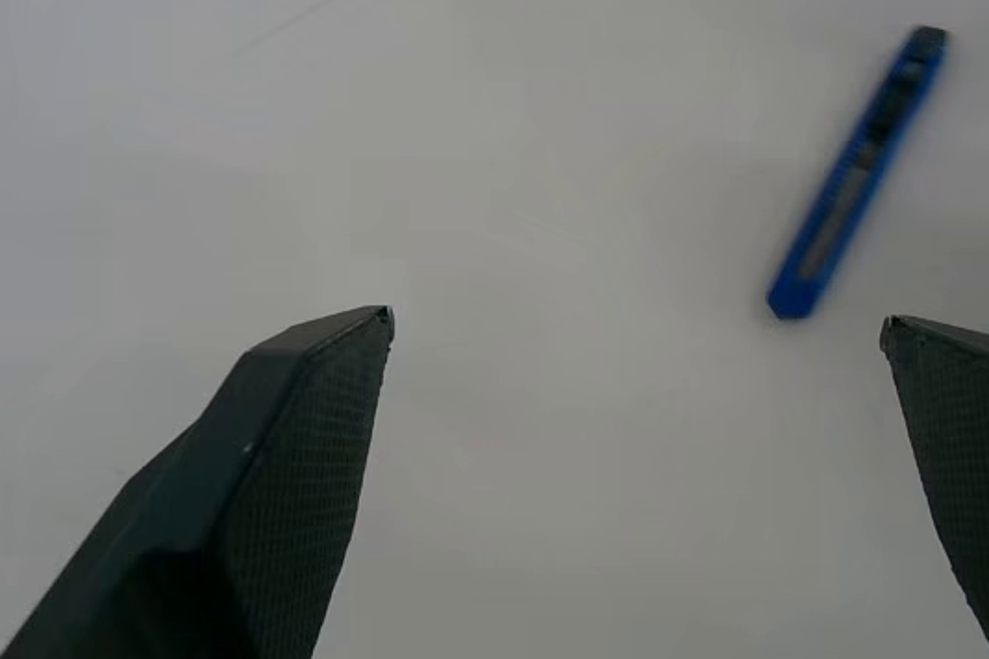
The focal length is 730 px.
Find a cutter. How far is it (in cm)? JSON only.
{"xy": [856, 174], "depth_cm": 23.0}
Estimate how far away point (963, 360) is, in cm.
8.3
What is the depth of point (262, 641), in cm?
6.4
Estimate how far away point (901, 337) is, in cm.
10.0
